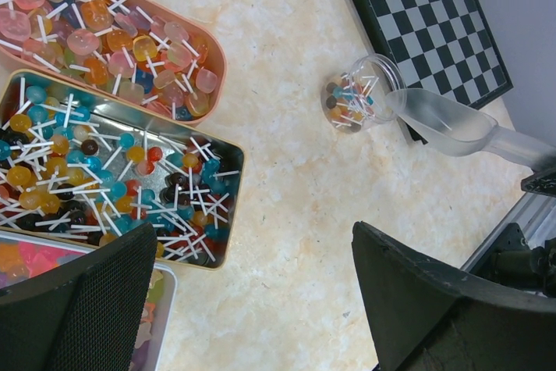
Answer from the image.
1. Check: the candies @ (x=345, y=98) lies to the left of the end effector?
no
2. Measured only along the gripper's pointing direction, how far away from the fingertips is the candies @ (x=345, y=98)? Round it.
27 cm forward.
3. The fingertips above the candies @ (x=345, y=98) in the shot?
No.
